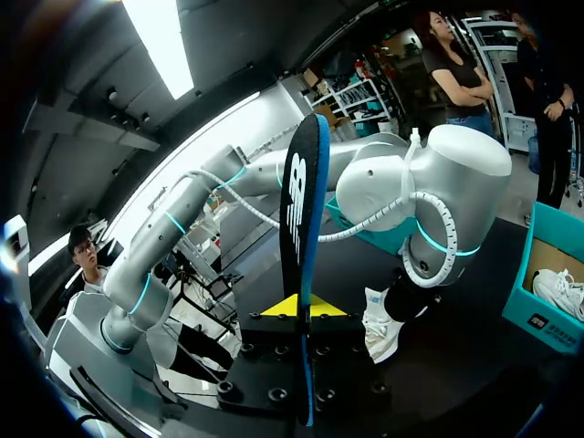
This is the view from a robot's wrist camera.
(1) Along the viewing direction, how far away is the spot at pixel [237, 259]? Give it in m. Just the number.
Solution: 1.33
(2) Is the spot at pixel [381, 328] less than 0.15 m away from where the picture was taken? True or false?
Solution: False.
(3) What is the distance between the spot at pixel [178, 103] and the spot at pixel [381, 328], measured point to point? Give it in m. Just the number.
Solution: 5.03
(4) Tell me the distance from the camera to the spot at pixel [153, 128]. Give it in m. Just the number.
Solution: 3.05
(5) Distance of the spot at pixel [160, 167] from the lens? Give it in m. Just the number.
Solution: 3.53
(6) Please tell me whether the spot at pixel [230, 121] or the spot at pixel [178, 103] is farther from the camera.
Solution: spot at pixel [230, 121]
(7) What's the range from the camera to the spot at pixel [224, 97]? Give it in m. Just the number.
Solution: 3.68
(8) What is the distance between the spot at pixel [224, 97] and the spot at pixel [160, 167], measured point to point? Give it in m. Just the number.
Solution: 2.34
